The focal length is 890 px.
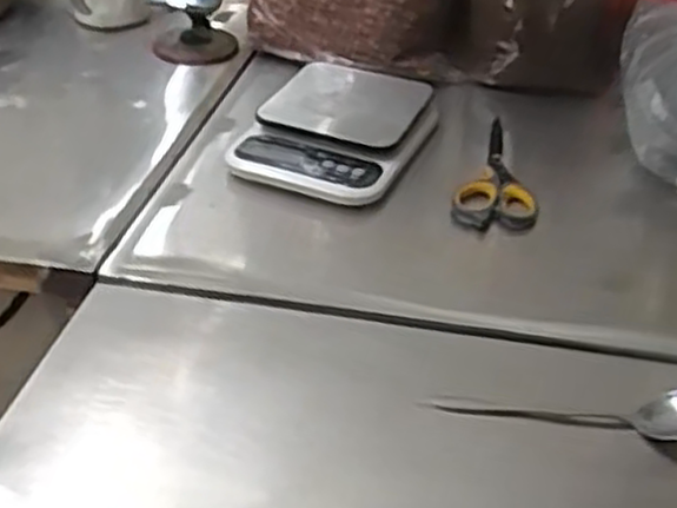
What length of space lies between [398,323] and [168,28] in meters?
0.537

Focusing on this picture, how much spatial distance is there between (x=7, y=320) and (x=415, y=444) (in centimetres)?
71.3

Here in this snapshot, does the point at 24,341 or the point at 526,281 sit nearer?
the point at 526,281

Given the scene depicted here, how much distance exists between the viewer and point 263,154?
2.658 ft

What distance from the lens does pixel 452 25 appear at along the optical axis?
918 millimetres

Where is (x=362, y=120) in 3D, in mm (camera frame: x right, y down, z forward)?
(22, -122, 818)

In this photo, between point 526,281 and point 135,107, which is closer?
point 526,281

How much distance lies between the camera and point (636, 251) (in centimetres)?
70.8

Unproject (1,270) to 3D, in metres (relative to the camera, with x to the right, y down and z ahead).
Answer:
(-0.260, 0.013, 0.718)

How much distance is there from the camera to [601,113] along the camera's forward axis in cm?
89.8

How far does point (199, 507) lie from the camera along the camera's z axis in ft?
1.731

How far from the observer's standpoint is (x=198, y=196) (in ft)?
2.580

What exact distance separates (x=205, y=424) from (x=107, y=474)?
0.065 meters

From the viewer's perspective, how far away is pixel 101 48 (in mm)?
1025

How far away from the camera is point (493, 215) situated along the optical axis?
75.3 centimetres

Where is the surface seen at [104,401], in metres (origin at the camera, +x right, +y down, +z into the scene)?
(-0.152, 0.096, 0.595)

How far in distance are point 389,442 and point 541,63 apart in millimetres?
519

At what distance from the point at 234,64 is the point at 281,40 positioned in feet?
0.208

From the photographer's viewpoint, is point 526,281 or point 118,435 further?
point 526,281

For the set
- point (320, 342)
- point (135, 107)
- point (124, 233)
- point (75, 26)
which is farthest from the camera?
point (75, 26)

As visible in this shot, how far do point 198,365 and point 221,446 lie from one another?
7.5 centimetres

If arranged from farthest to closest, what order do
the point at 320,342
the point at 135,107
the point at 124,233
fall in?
the point at 135,107 → the point at 124,233 → the point at 320,342

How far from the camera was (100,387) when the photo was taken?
60.7 centimetres
